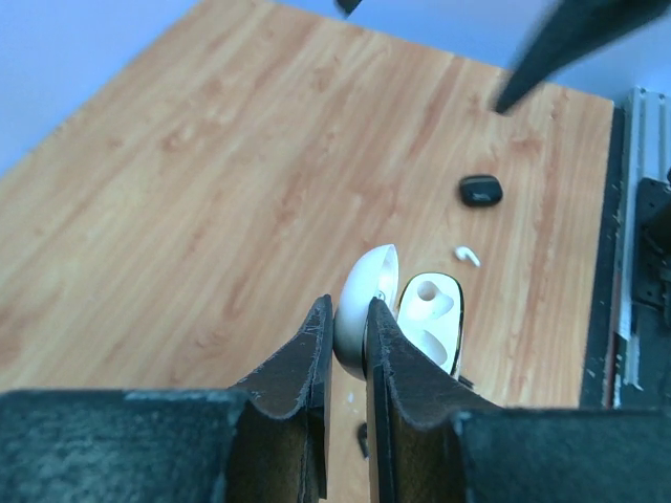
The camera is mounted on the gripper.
please estimate depth for the surface at 523,197
Give it in millimetres. Format: JSON
=> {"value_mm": 576}
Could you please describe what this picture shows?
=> A dark two-fingered gripper is holding a white object above a light brown wood-grain surface, with a few small black and white items lying nearby.
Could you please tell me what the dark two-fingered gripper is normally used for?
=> Grasping and holding objects
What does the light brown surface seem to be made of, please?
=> Wood, or a wood-look laminate
Estimate the distance between the camera and the surface at 11,115. Give it in millimetres. Format: JSON
=> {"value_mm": 555}
i need the depth for the surface at 538,187
Give it in millimetres. Format: JSON
=> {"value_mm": 588}
Which lies at the greater depth: the surface at 122,362 or the point at 371,284? Format: JSON
=> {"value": "surface at 122,362"}
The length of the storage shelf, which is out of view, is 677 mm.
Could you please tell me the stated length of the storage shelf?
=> 677 mm
